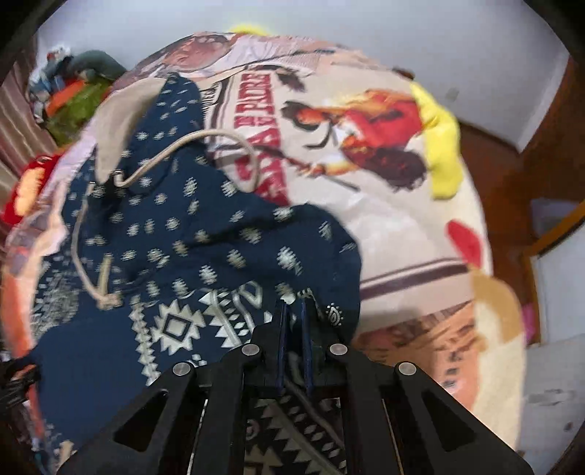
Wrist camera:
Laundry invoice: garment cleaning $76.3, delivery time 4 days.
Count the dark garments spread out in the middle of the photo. One garment
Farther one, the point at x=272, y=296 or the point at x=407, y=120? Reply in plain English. Between the point at x=272, y=296 and the point at x=407, y=120, the one lying at greater depth is the point at x=407, y=120.
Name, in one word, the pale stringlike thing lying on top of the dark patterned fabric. Cord
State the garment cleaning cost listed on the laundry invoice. The garment cleaning cost is $76.3.
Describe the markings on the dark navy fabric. It has rows of small white geometric motifs, with larger zigzag and diamond shapes lower down.
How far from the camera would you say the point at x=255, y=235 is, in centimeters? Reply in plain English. The depth of the point at x=255, y=235 is 12.9 centimetres.
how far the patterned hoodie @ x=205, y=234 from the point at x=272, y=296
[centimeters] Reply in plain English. A string stretched from the patterned hoodie @ x=205, y=234 to the point at x=272, y=296 would measure 5.6 centimetres.
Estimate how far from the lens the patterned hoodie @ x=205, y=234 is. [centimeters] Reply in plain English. Measured from the camera, the patterned hoodie @ x=205, y=234 is 13.0 centimetres away.
